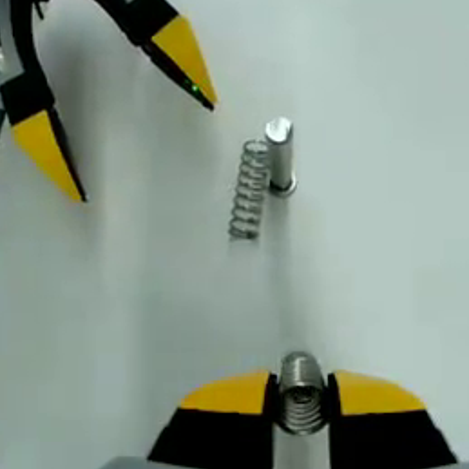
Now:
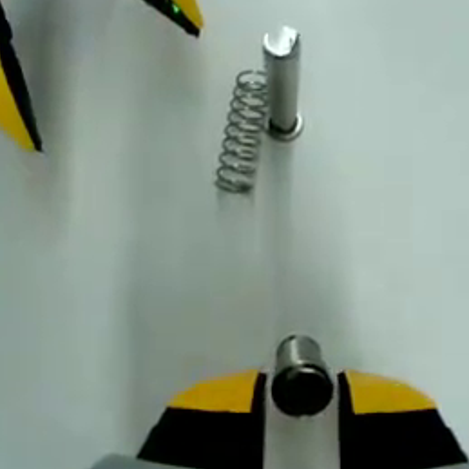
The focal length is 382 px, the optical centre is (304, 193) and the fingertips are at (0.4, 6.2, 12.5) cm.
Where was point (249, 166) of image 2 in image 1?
[255, 218]
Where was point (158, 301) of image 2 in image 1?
[180, 326]
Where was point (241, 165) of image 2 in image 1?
[249, 217]
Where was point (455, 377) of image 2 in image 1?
[444, 384]
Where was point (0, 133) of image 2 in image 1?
[48, 184]
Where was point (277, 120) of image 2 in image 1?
[276, 181]
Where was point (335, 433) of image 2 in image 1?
[327, 436]
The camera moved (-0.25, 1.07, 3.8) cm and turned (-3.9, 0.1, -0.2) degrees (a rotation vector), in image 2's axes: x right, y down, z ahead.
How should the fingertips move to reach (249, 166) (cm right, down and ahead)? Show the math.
In image 1: (255, 218)
Lens distortion: small
Without the rotation = (255, 218) rotated by (3.9, -0.1, 0.2) degrees = (254, 192)
Parallax in y = 192 − 166 = 26 px
Pixels from centre = 192 − 193 = -1 px
Depth = (focal length × move down − pixels from centre × move ahead) ÷ parallax = (382 × 1.07 − (-1) × 3.8) ÷ 26 = (408.74 − (-3.8)) ÷ 26 = 412.54 ÷ 26 = 15.9 cm
Right of the camera = (x − centre x) × depth ÷ focal length = (249 − 304) × 15.9 ÷ 382 = -2.3 cm
Down from the camera = (y − centre y) × depth ÷ focal length = (166 − 193) × 15.9 ÷ 382 = -1.1 cm
Offset = (right, down, depth) − fingertips = (-2.3, -1.1, 15.9) − (0.4, 6.2, 12.5) = (-2.7, -7.3, 3.4) cm
Between the fingers? no
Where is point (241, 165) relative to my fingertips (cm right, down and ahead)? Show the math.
In image 1: (249, 217)
Lens distortion: small
Without the rotation = (249, 217) rotated by (3.9, -0.1, 0.2) degrees = (248, 191)
Parallax in y = 191 − 165 = 26 px
Pixels from centre = 191 − 193 = -2 px
Depth = (focal length × move down − pixels from centre × move ahead) ÷ parallax = (382 × 1.07 − (-2) × 3.8) ÷ 26 = (408.74 − (-7.6)) ÷ 26 = 416.34 ÷ 26 = 16.0 cm
Right of the camera = (x − centre x) × depth ÷ focal length = (241 − 304) × 16.0 ÷ 382 = -2.6 cm
Down from the camera = (y − centre y) × depth ÷ focal length = (165 − 193) × 16.0 ÷ 382 = -1.2 cm
Offset = (right, down, depth) − fingertips = (-2.6, -1.2, 16.0) − (0.4, 6.2, 12.5) = (-3.0, -7.4, 3.5) cm
Between the fingers? no
